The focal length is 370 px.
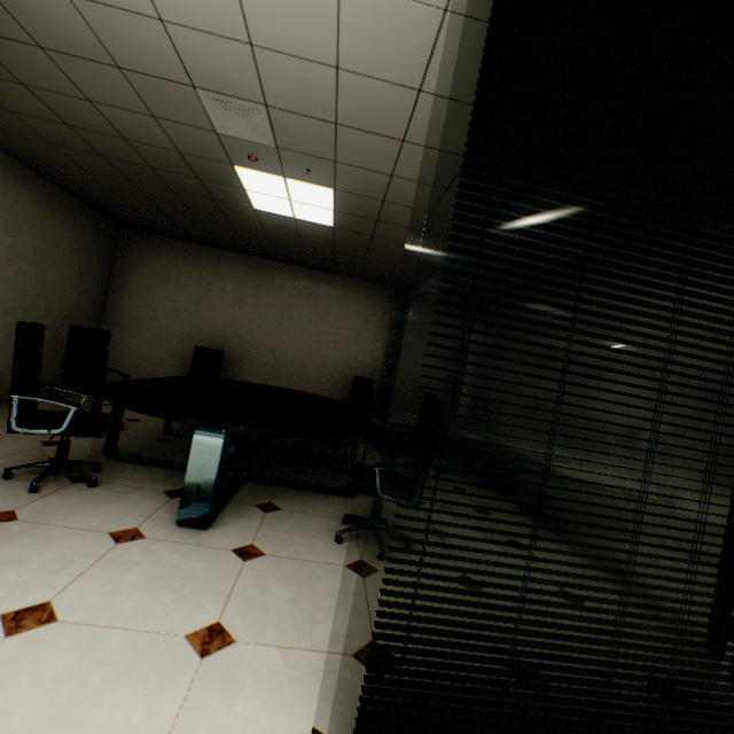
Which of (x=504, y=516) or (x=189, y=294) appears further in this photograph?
(x=189, y=294)

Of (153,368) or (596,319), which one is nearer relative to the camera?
(596,319)

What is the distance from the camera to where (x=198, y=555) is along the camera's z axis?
2227 mm

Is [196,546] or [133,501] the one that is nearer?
[196,546]

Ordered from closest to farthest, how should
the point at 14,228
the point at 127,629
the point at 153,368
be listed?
the point at 127,629, the point at 14,228, the point at 153,368

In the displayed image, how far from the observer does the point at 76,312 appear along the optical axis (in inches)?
235

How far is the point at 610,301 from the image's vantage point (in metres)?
3.67

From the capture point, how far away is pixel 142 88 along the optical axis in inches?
105

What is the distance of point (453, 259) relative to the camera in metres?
1.24

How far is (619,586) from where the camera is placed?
290 centimetres

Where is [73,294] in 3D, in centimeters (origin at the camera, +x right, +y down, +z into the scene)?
(-465, -116, 583)

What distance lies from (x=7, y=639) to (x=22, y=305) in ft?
16.8

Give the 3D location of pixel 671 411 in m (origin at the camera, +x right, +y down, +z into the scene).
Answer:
(2.33, 0.34, 2.81)

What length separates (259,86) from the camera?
7.95 feet

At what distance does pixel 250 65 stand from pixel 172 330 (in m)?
5.45

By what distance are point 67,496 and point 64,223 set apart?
4666 mm

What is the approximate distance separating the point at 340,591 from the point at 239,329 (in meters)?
5.60

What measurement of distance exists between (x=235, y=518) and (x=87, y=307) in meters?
5.49

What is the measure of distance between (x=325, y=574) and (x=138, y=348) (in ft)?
20.1

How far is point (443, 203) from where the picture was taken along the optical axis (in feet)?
11.5

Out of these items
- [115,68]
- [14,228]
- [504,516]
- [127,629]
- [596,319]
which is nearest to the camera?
[127,629]

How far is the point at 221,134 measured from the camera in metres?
3.07

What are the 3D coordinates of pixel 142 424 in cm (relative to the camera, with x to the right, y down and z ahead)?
(-304, 79, 498)
